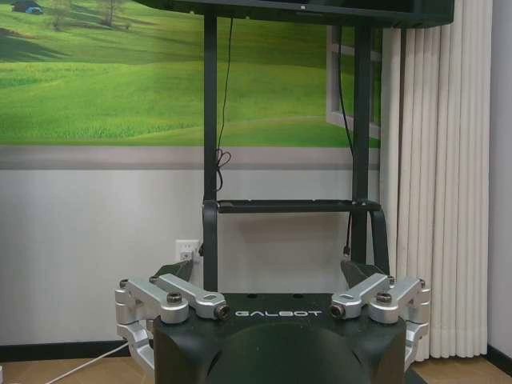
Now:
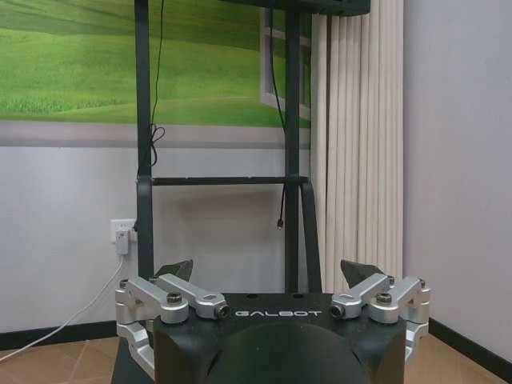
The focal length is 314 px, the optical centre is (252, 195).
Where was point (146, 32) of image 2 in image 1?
[214, 58]
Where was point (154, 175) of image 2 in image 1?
[218, 199]
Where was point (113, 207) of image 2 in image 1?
[178, 228]
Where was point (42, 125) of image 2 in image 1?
[117, 149]
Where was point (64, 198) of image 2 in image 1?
[134, 218]
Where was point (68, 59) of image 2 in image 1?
[141, 87]
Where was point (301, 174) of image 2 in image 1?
[369, 196]
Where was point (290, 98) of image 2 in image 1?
[359, 117]
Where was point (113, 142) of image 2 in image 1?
[180, 164]
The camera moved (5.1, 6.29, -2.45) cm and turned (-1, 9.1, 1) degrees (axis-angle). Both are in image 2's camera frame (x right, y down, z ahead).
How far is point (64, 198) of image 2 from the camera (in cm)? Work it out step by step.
Same point in image 1: (134, 218)
Lens distortion: small
With the camera's turn undone = (134, 218) rotated by (1, -9.1, -1) degrees = (74, 217)
Disparity in y = 217 - 198 = 19 px
Pixels from centre = 217 - 195 = 22 px
Depth = (focal length × move down - pixels from centre × move ahead) / disparity = (314 × 6.29 - 22 × (-2.45)) / 19 = (1975.06 - (-53.9)) / 19 = 2028.96 / 19 = 106.8 cm
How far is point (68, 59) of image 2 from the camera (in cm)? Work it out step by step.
Same point in image 1: (141, 87)
Lens distortion: small
With the camera's turn undone = (141, 87) rotated by (1, -9.1, -1) degrees = (78, 75)
Disparity in y = 75 - 59 = 16 px
Pixels from centre = 75 - 195 = -120 px
Depth = (focal length × move down - pixels from centre × move ahead) / disparity = (314 × 6.29 - (-120) × (-2.45)) / 16 = (1975.06 - 294) / 16 = 1681.06 / 16 = 105.1 cm
